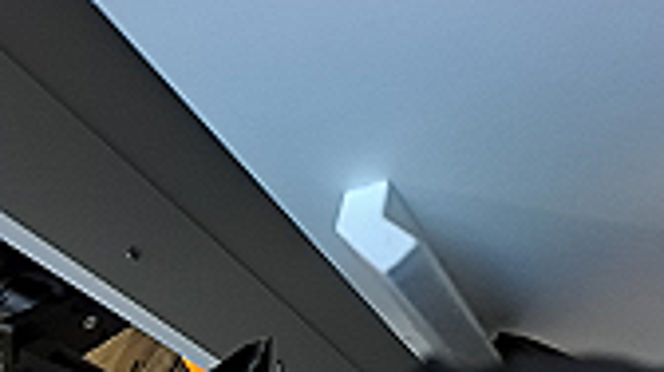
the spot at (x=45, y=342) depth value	22.4 cm
